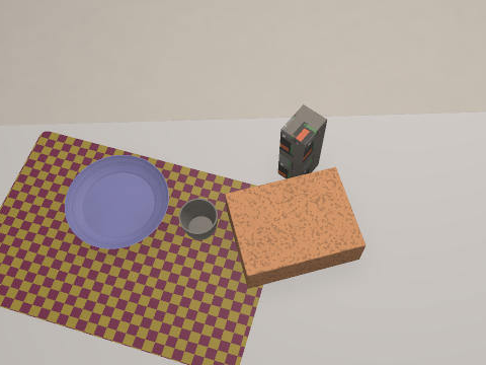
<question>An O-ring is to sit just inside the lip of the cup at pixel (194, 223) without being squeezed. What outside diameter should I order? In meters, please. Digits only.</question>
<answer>0.052</answer>
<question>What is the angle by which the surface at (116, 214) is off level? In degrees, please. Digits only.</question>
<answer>0</answer>
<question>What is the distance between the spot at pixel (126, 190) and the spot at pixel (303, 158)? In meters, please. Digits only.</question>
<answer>0.286</answer>
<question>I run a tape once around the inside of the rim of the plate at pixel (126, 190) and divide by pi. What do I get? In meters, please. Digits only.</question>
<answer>0.157</answer>
